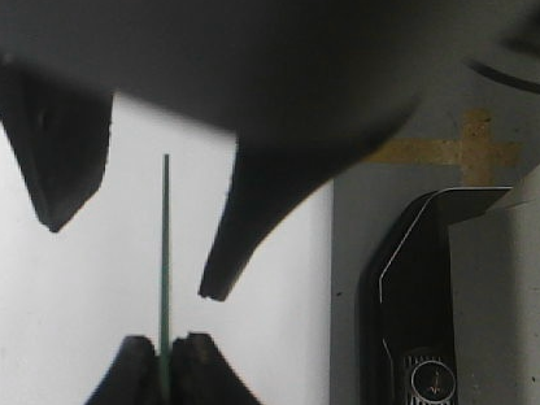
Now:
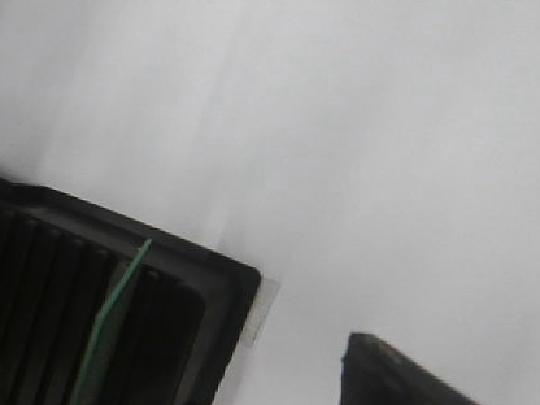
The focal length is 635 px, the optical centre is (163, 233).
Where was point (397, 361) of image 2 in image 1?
on the gripper
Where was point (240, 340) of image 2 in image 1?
out of view
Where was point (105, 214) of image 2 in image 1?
out of view
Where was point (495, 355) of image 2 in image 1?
out of view
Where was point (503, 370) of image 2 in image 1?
out of view
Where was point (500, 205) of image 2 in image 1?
out of view
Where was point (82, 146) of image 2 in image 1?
out of view
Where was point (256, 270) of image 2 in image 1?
out of view
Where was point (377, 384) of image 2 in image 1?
on the gripper
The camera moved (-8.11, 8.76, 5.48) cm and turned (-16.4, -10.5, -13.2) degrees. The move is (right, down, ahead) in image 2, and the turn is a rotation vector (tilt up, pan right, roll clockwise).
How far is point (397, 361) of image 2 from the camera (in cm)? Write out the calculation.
Same point in image 1: it moves with the camera, so can't triangulate
Depth ≈ 10.1 cm
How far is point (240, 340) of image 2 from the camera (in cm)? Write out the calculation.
Same point in image 1: out of view, so can't triangulate
Depth ≈ 22.3 cm
